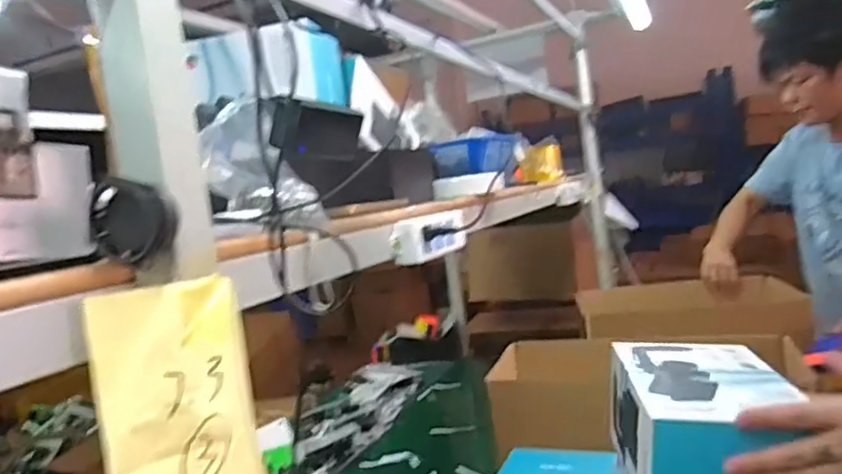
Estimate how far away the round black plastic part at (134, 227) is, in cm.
39.8
